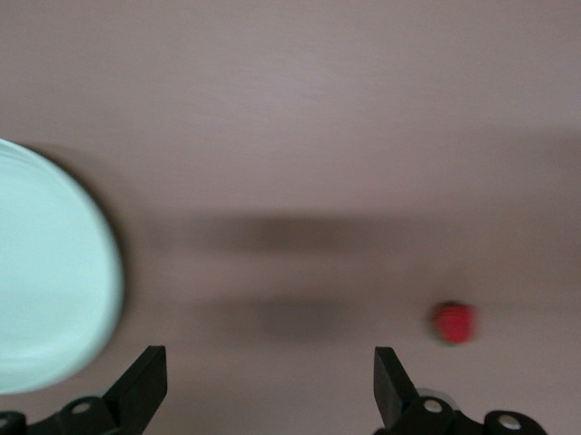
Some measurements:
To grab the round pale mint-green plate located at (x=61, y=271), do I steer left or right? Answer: left
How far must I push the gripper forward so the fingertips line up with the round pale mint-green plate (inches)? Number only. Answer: 4.5
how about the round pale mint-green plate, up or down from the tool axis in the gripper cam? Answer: up
